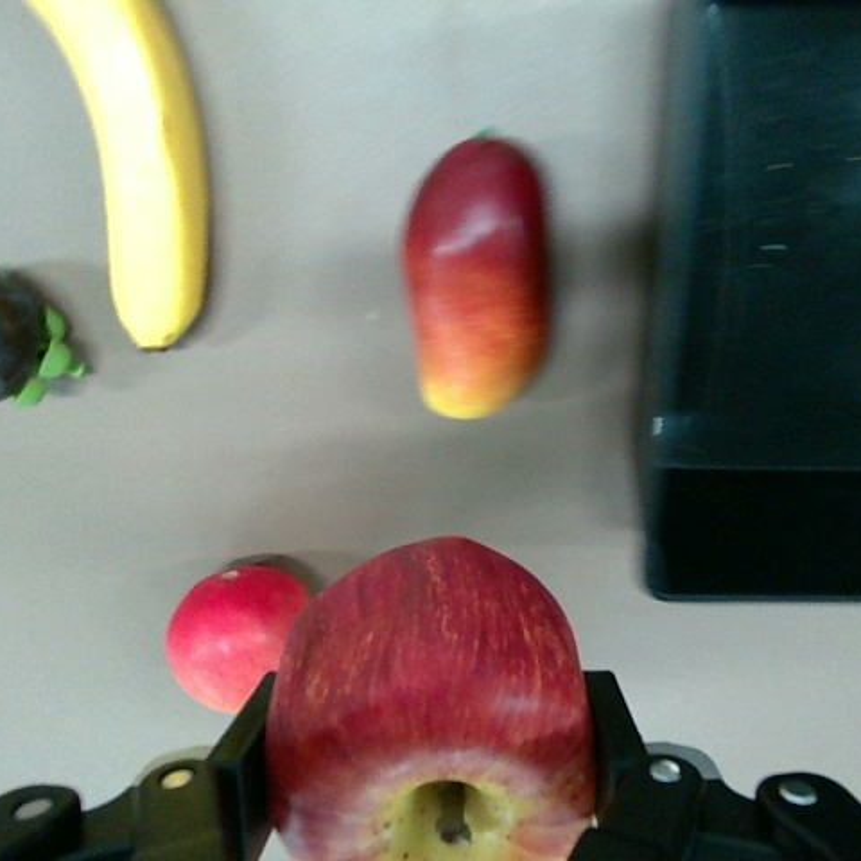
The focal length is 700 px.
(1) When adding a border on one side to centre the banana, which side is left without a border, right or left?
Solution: right
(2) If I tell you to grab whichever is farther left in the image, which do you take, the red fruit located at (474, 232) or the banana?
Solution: the banana
